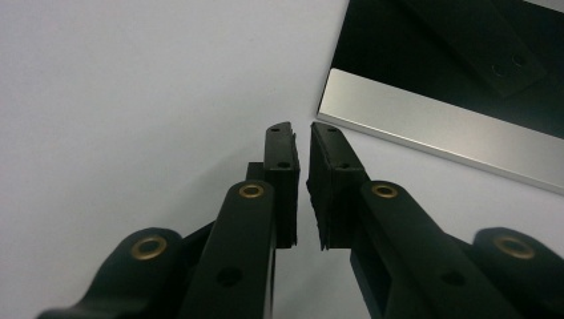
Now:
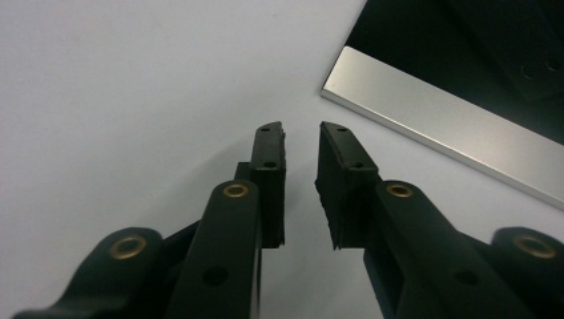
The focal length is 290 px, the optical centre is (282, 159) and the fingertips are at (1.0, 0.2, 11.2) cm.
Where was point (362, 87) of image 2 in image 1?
[354, 105]
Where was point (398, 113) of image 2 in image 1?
[390, 125]
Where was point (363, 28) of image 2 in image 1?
[345, 50]
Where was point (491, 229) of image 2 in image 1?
[473, 230]
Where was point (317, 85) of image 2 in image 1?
[310, 107]
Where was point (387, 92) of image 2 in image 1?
[378, 106]
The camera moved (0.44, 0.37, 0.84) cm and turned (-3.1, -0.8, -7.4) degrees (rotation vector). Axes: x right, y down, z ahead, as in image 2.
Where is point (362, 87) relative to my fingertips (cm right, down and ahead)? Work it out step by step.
In image 1: (354, 105)
Lens distortion: small, but there's too little parallax to triangulate reliably
Depth by eye ≈ 14.5 cm
Right of the camera = (x - centre x) * depth / focal length = (362 - 282) * 14.5 / 290 = 4.0 cm
Down from the camera = (y - centre y) * depth / focal length = (87 - 159) * 14.5 / 290 = -3.6 cm
From the fingertips = (right, down, depth) - fingertips = (4.0, -3.6, 14.5) - (1.0, 0.2, 11.2) = (3.0, -3.8, 3.3) cm
Between the fingers? no
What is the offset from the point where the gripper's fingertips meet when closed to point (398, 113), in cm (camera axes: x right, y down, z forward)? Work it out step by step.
In image 1: (390, 125)
Lens distortion: small
Corrected for the turn = (390, 125) rotated by (3.1, 0.8, 7.4) degrees = (400, 123)
Parallax in y = 123 - 113 = 10 px
Pixels from centre = 123 - 159 = -36 px
Depth = (focal length * move down - pixels from centre * move ahead) / parallax = (290 * 0.37 - (-36) * 0.84) / 10 = (107.3 - (-30.24)) / 10 = 137.54 / 10 = 13.8 cm
Right of the camera = (x - centre x) * depth / focal length = (398 - 282) * 13.8 / 290 = 5.5 cm
Down from the camera = (y - centre y) * depth / focal length = (113 - 159) * 13.8 / 290 = -2.2 cm
From the fingertips = (right, down, depth) - fingertips = (5.5, -2.2, 13.8) - (1.0, 0.2, 11.2) = (4.5, -2.4, 2.6) cm
Between the fingers? no
